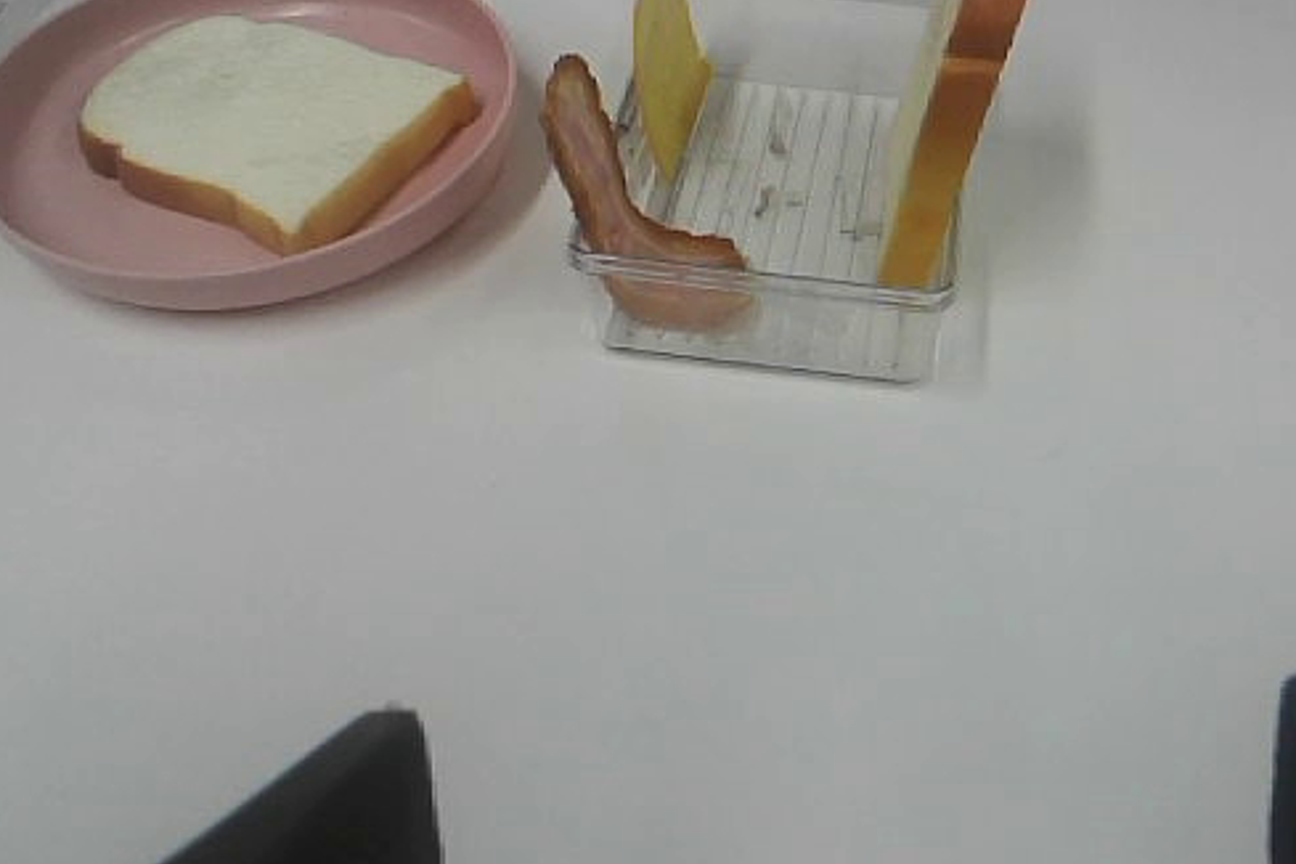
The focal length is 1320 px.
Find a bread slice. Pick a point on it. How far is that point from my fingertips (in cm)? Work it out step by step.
Where the fingertips would meet: pixel (836, 784), depth ≈ 12.0 cm
Bread slice: pixel (279, 131), depth ≈ 51.2 cm
Forward = object depth - fingertip depth = 51.2 - 12.0 = 39.2 cm
Right of the fingertips ≈ -21.3 cm
Down from the fingertips ≈ -15.0 cm
Straight-line distance = sqrt(forward^2 + right^2 + down^2) = sqrt(39.2^2 + (-21.3)^2 + (-15.0)^2) = 47.1 cm
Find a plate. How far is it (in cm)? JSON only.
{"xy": [120, 247], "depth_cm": 49.6}
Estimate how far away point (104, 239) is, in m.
0.499
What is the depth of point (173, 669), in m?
0.391
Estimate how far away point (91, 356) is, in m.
0.468
